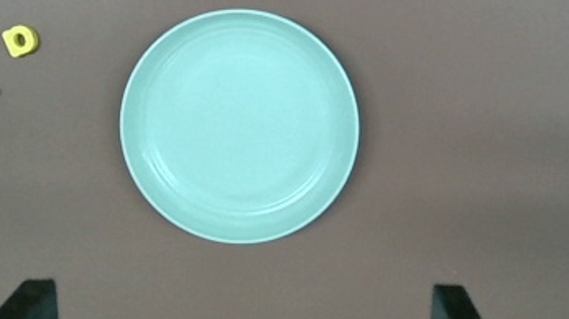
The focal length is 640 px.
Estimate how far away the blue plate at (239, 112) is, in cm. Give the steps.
Actual size ≈ 19.9 cm
Edges: (120, 126), (359, 126)
Size in pixels = 359 - 120 = 239 px
Distance from the camera = focal length · actual size / size in pixels = 640 · 19.9 / 239 = 53.3 cm
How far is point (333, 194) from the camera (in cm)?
53.5
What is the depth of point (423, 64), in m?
0.541
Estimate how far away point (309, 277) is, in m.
0.567
